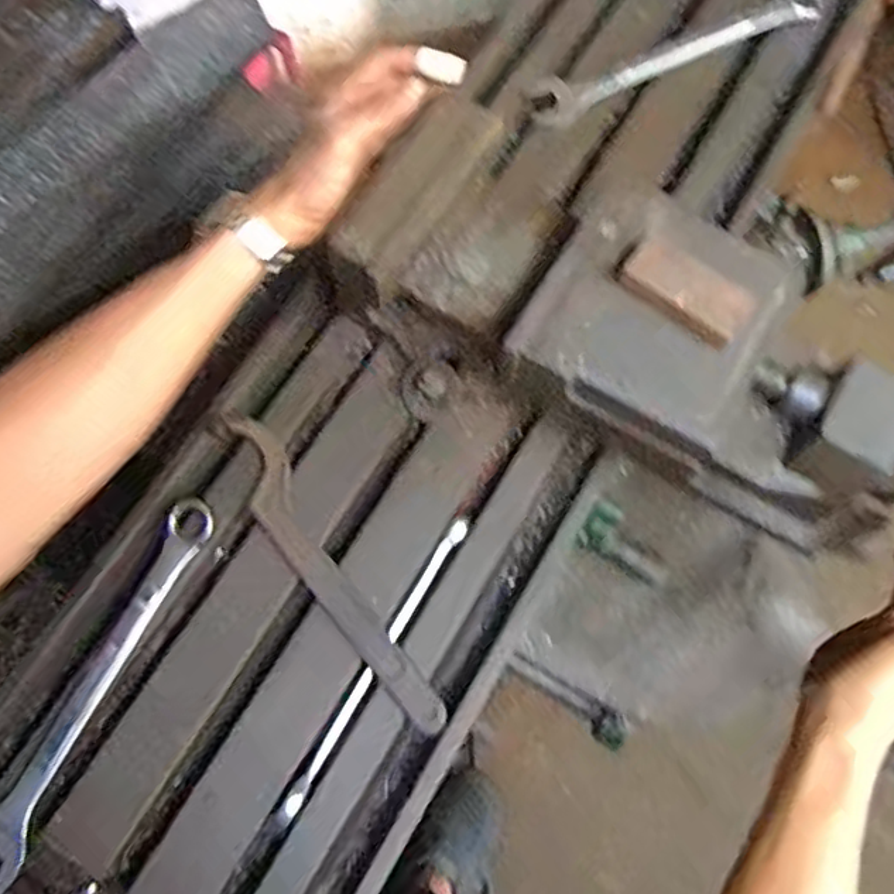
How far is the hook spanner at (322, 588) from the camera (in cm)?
53.8
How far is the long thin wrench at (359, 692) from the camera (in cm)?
51.5
